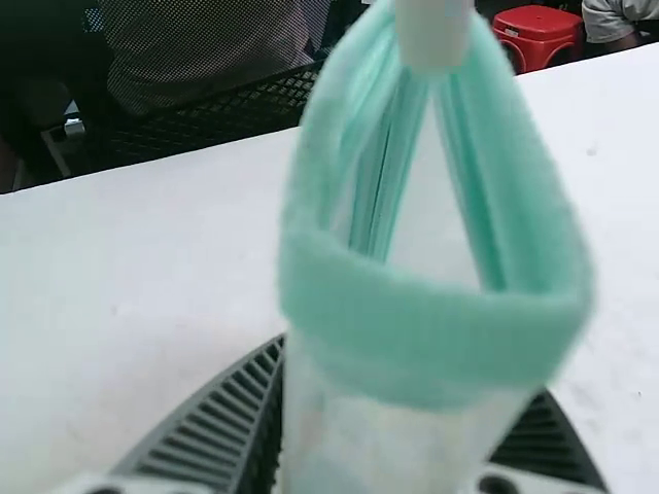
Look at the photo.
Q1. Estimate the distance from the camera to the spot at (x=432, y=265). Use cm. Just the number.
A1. 34.2

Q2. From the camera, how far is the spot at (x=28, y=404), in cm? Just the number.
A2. 27.8

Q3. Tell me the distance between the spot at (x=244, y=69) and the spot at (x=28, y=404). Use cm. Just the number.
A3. 76.3

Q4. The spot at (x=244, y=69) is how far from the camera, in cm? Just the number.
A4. 90.2

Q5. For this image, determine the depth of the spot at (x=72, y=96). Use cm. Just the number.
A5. 70.9

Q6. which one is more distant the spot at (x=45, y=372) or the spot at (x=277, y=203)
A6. spot at (x=277, y=203)

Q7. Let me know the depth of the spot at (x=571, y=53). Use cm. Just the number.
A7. 196.0

